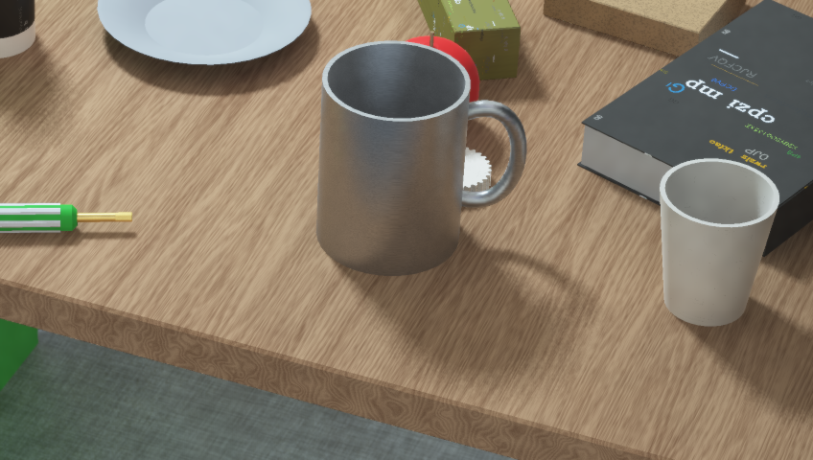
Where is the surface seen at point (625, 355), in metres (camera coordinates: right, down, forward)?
(0.126, 0.072, 1.686)

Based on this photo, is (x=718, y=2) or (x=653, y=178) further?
(x=718, y=2)

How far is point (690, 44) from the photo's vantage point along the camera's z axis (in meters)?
1.94

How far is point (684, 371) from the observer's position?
5.501 ft

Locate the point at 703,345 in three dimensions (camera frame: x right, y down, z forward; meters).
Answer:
(0.171, 0.067, 1.697)

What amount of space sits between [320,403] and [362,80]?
20.3cm

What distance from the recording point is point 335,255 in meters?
1.74

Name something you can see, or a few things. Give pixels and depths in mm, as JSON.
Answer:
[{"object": "mug", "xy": [400, 164], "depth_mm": 1690}]

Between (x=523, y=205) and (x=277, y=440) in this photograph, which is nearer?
(x=523, y=205)

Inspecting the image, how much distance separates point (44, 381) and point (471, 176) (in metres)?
1.32

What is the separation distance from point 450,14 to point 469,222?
0.18 m

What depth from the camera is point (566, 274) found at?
1747 mm

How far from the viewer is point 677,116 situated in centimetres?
183.3

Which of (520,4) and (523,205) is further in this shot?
(520,4)

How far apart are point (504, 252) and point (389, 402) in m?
0.15

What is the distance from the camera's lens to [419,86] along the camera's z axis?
1.75 metres

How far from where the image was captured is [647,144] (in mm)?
1806

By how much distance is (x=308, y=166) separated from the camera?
1.83 m
